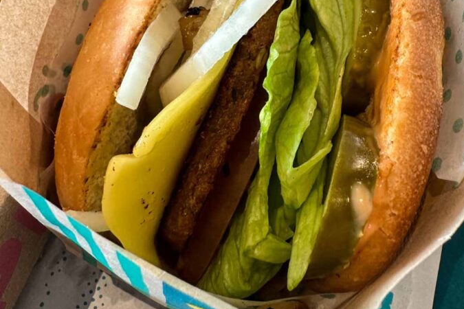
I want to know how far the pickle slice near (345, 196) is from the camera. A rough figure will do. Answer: Approx. 21 centimetres.
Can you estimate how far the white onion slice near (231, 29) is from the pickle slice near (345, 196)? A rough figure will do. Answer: Approx. 6 centimetres.
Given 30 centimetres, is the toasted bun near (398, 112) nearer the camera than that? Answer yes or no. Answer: Yes.
